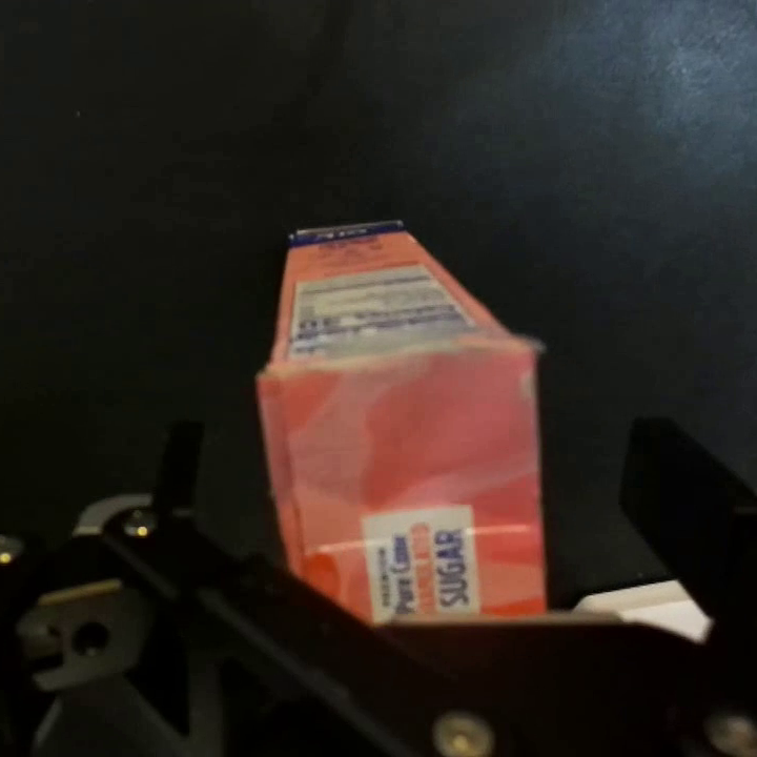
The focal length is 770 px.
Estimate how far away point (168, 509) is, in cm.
12.3
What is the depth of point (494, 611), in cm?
12.2
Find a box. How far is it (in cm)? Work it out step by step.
Position in the image: (396, 380)
Edge pixels: (263, 426), (536, 417)
Size in the image = sqrt((536 - 263)^2 + (426 - 417)^2) = 273 px
True size: about 4.0 cm
Depth = focal length * true size / size in the image = 770 * 4.0 / 273 = 11.3 cm
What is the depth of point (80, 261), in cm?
27.6
